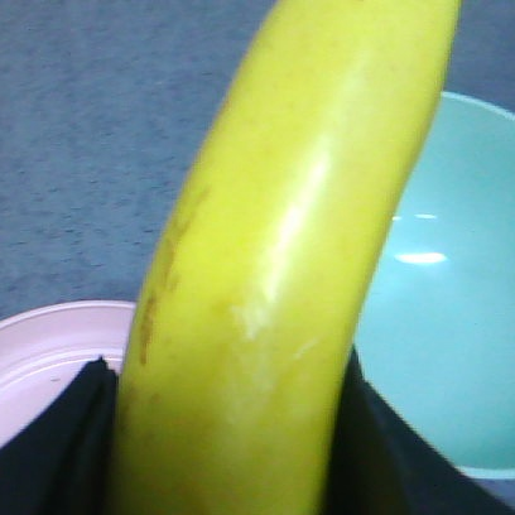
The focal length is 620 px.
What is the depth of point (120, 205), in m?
0.371
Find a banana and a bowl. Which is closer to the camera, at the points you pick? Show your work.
Banana: pixel (264, 261), depth ≈ 9.5 cm
Bowl: pixel (497, 331), depth ≈ 34.1 cm
Comparison: 9.5 < 34.1
Answer: banana
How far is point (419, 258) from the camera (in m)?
0.372
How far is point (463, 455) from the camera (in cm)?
28.8
